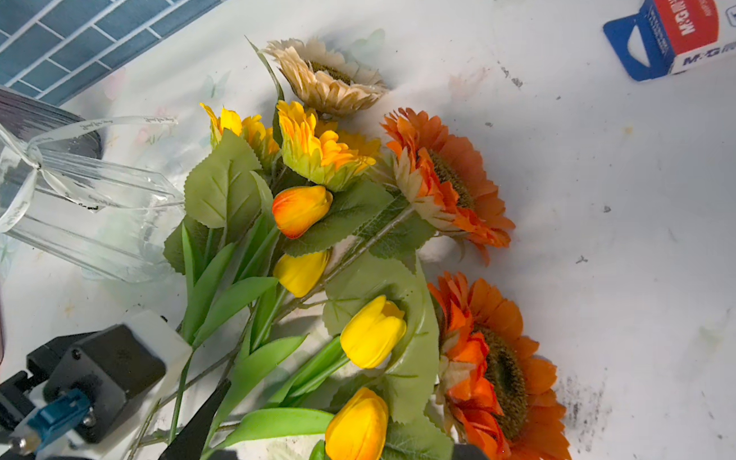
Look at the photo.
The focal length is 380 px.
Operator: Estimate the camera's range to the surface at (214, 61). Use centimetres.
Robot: 44.5 centimetres.
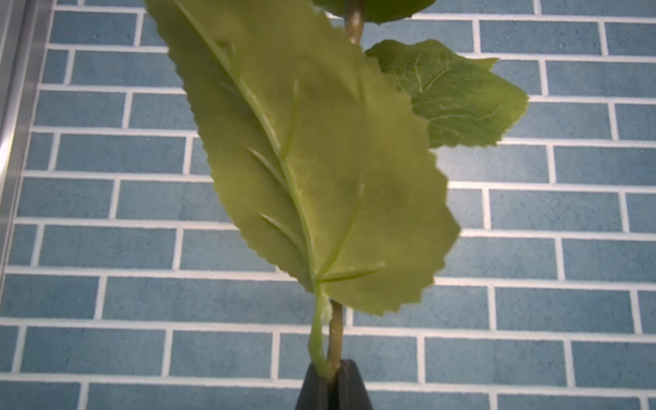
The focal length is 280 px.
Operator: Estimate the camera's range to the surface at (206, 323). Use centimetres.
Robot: 23.7 centimetres.
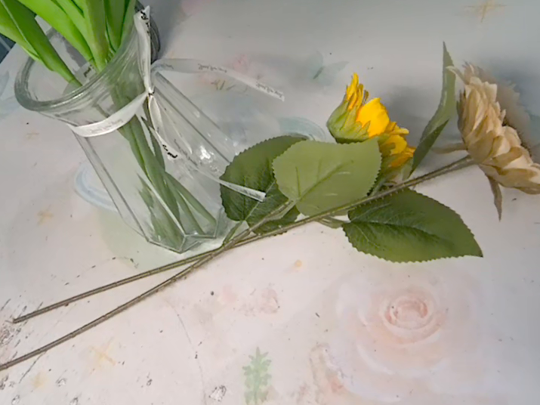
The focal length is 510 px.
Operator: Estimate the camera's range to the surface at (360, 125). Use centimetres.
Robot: 36.6 centimetres.
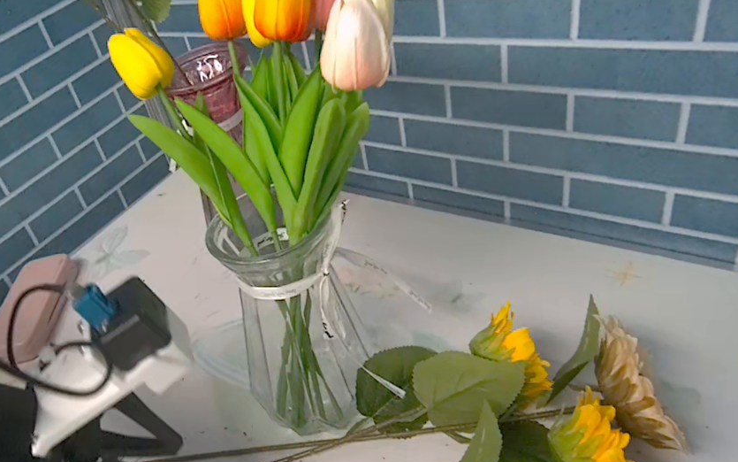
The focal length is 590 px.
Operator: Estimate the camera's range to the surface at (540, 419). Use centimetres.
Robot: 47.5 centimetres.
